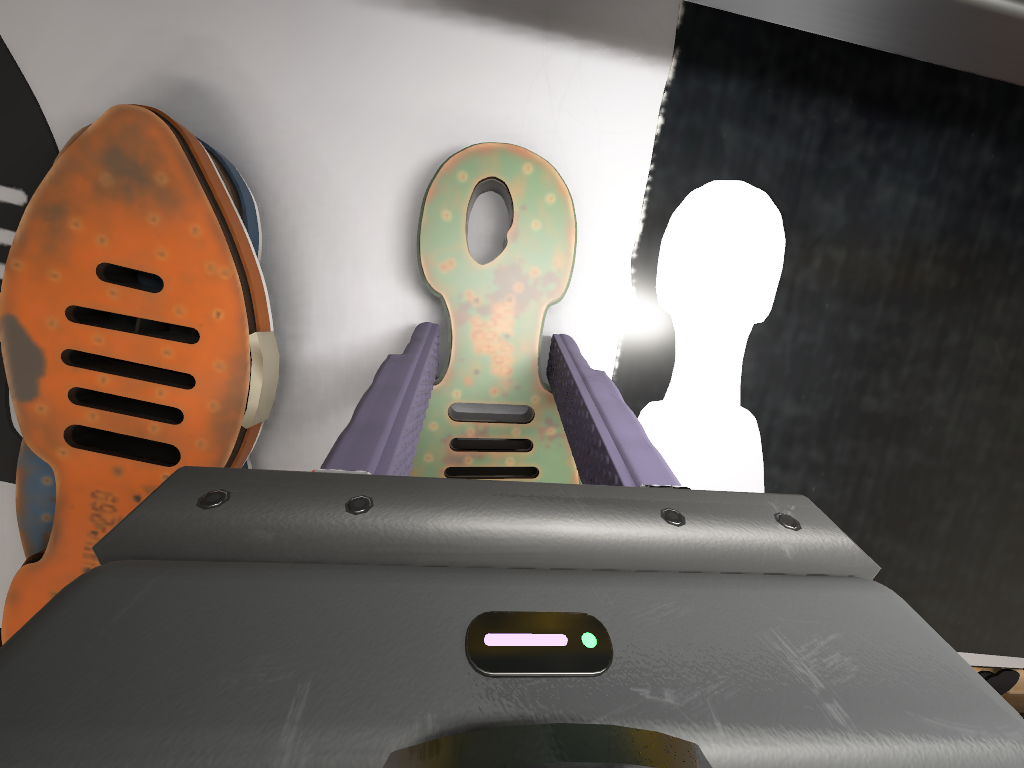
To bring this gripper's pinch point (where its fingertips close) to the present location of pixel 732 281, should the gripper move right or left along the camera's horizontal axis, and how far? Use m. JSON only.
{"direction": "right", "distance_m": 0.133}

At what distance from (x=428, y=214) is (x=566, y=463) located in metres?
0.141

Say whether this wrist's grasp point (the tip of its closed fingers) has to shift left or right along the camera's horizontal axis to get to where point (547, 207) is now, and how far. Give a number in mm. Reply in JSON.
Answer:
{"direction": "right", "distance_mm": 26}

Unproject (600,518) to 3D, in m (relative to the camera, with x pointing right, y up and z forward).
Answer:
(0.016, -0.025, 0.073)

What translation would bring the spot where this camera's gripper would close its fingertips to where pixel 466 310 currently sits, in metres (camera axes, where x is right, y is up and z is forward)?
(-0.013, 0.018, -0.017)

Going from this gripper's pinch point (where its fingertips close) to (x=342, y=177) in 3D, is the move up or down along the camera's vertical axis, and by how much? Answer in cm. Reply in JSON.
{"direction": "up", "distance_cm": 8.4}

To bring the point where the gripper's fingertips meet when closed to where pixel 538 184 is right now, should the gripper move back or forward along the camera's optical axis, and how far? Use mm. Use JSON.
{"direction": "back", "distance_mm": 22}

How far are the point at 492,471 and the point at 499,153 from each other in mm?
158

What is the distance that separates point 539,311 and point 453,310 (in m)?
0.042

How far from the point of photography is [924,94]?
213mm

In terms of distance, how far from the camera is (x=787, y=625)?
5.7 centimetres

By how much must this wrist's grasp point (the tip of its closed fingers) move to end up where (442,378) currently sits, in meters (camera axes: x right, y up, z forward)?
(-0.026, -0.015, -0.010)

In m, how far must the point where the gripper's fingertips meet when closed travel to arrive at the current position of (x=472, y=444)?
0.052

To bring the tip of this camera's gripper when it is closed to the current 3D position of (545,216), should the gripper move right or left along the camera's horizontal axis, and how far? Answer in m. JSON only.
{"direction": "right", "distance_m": 0.025}

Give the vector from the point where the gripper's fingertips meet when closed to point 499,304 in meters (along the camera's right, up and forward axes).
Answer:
(0.003, 0.021, -0.016)

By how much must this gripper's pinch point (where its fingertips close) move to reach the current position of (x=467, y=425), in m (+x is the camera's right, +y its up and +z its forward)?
(-0.013, -0.039, -0.008)

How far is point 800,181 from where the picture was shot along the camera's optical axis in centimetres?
21.4

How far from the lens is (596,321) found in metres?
0.217

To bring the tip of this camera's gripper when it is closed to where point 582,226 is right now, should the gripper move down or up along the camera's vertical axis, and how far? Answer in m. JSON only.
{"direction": "up", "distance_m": 0.066}

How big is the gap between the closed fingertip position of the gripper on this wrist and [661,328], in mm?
94
